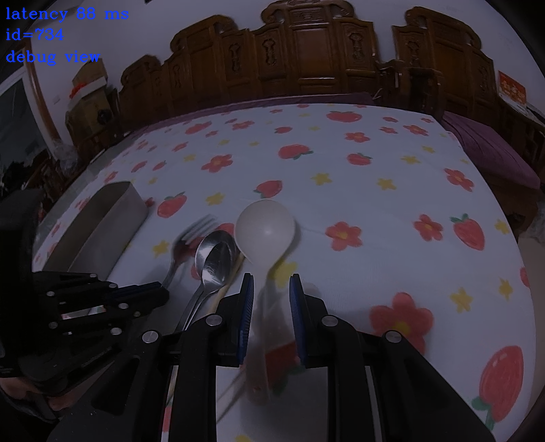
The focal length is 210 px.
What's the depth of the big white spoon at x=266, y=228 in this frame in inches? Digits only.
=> 7.6
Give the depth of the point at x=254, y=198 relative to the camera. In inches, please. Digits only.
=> 9.8
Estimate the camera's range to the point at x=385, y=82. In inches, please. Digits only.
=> 23.2
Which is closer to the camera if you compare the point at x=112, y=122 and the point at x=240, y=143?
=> point at x=240, y=143
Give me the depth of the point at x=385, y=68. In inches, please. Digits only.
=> 20.7
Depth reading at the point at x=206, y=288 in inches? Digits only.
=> 6.7
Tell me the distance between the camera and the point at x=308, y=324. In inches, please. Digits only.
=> 3.1
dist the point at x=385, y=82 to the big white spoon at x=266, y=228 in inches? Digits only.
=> 33.3
